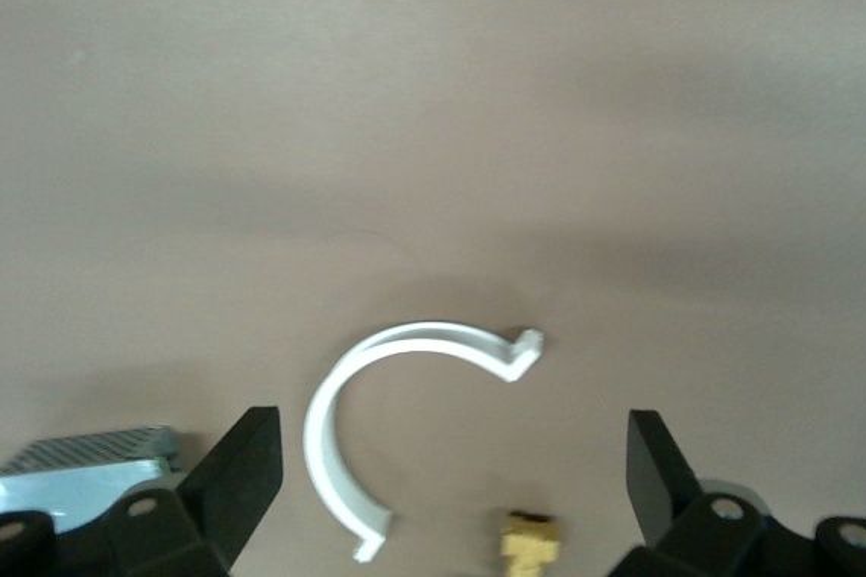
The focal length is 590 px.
Input: Which way is the white curved clip from the fingertips, left or right, and how far? Tell me briefly.
Output: 0.018 m right.
Input: Project the fingertip-to-white curved clip vector onto the approach axis: how long is it? Tell me briefly.
Output: Still 0.185 m.
